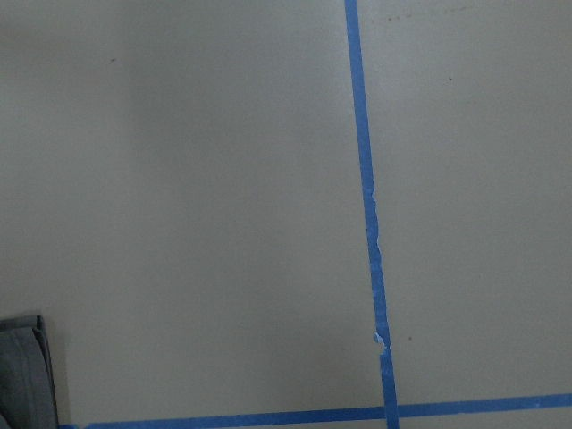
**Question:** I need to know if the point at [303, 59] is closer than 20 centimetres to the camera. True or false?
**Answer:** false

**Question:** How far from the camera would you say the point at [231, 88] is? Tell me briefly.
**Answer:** Estimated at 36.2 centimetres.

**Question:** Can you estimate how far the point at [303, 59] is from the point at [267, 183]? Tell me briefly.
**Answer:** 11.2 centimetres or so.

